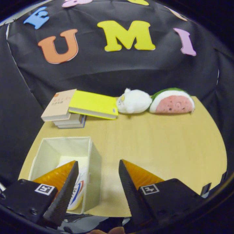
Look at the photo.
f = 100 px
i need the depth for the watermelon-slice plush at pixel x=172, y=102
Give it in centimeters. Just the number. 49.1
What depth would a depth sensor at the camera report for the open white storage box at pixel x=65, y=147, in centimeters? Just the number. 33.1
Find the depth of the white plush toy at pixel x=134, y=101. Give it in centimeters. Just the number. 52.7
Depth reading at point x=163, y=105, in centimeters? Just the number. 51.4
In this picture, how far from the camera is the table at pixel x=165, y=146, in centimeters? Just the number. 41.4
